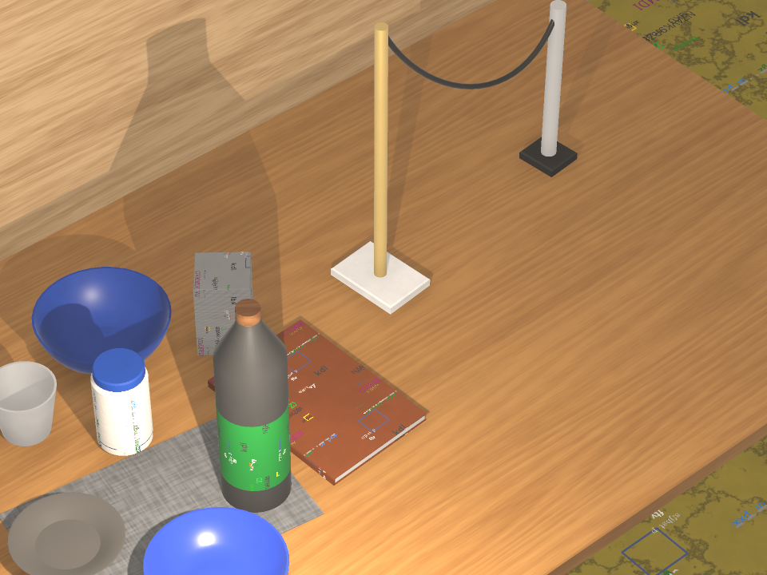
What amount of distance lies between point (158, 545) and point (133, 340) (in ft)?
1.266

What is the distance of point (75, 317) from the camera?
322.7cm

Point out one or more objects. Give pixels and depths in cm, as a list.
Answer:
- jar (121, 402): 299.1 cm
- cup (26, 402): 311.3 cm

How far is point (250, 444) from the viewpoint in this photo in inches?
114.67

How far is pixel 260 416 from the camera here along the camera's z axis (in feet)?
9.452

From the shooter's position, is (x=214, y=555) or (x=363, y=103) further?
(x=363, y=103)

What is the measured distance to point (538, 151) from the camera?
347.8 cm

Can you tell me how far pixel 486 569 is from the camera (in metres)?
2.937

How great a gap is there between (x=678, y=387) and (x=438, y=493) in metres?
0.366

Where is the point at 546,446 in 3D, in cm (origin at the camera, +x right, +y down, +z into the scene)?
(20.8, 20.3, 308.2)

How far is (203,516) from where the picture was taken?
2.946m

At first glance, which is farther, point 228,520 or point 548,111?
point 548,111

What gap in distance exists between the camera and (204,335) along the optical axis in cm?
317.1

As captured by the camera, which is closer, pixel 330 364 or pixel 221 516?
pixel 221 516

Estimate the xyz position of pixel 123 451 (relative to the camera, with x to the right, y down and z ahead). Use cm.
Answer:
(-32.8, 20.7, 305.3)

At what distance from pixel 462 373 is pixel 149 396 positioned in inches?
16.68

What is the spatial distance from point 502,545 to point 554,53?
0.748 meters

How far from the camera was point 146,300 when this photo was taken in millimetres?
3222
